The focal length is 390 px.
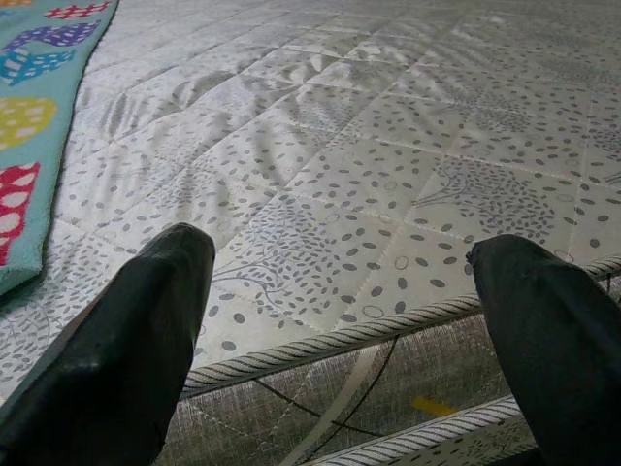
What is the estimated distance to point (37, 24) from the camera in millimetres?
706

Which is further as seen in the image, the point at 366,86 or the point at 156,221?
the point at 366,86

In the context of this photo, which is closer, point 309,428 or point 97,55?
point 309,428

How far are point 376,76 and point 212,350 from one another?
38.1 cm

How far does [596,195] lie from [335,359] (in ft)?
0.739

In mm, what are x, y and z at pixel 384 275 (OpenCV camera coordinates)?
(43, 26, 235)

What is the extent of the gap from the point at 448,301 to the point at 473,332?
21mm

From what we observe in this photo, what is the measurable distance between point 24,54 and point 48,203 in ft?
1.353

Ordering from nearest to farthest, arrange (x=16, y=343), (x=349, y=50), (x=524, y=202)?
(x=16, y=343) → (x=524, y=202) → (x=349, y=50)

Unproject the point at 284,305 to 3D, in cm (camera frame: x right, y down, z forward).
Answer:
(-1.6, 4.2, 22.3)

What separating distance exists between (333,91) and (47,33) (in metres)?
0.551

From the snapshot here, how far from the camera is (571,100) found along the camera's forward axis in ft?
1.295

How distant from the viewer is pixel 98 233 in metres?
0.279

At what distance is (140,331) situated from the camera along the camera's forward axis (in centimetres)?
6.1

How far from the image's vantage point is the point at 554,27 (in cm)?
58.1

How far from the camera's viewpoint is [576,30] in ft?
1.856

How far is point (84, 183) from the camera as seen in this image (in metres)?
0.327

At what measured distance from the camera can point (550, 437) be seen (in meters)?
0.072

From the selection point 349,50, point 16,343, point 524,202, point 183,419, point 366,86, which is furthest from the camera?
point 349,50

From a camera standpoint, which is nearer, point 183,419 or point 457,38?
point 183,419

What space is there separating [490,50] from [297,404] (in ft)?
1.678

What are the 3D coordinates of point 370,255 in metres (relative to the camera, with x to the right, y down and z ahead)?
(0.036, 0.016, 0.248)

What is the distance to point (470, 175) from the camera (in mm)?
307
